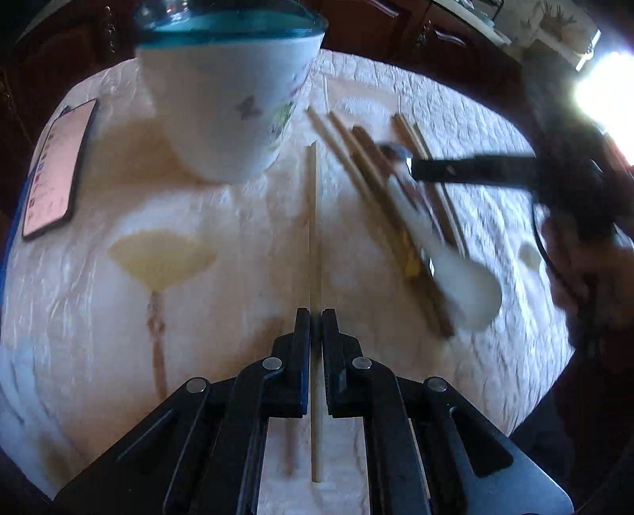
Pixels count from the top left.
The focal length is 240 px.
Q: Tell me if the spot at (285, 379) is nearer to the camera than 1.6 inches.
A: no
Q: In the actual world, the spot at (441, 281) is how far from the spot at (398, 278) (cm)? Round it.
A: around 3 centimeters
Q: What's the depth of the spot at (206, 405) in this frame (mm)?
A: around 60 millimeters
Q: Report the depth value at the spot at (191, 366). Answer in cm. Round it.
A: around 11 centimeters
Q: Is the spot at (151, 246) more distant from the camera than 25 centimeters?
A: no
